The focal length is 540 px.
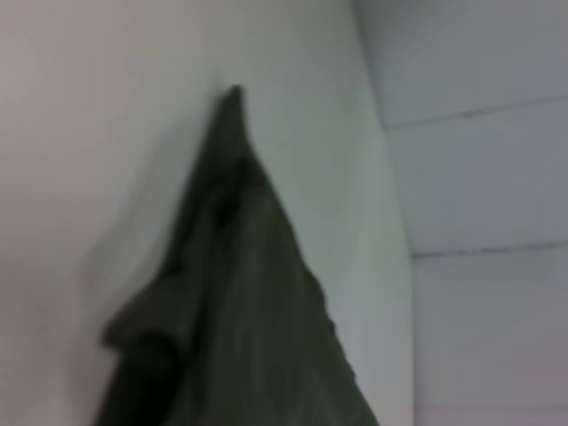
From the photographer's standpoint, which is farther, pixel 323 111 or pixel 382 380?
pixel 382 380

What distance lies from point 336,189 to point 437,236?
2.349 feet

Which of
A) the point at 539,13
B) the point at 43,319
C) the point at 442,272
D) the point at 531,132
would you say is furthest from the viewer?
the point at 442,272

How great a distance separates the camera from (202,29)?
0.319 meters

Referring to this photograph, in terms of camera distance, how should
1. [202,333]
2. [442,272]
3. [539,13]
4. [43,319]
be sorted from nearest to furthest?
[43,319] → [202,333] → [539,13] → [442,272]

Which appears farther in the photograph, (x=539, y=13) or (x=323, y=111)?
(x=539, y=13)

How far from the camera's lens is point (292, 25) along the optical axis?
50.8cm

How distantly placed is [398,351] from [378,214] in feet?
0.777

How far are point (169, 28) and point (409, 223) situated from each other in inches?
39.89

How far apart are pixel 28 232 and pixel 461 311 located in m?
1.127

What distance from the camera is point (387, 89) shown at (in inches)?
39.63

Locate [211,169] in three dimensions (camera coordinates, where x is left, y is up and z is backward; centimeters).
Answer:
(3.6, 2.6, -29.6)

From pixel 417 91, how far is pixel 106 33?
85.6 centimetres

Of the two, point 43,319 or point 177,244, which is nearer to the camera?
point 43,319

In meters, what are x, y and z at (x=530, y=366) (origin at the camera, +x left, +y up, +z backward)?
(-0.477, -0.283, -1.032)

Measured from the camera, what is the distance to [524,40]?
0.904 meters

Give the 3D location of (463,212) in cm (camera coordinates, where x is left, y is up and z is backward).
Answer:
(-40.4, 0.9, -118.4)

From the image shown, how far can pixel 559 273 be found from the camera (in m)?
1.155

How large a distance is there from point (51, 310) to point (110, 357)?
0.036 m

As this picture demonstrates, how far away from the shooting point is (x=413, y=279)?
1204 millimetres

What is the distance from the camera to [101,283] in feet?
0.669

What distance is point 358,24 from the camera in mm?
873

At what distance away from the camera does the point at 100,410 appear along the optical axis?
0.196m
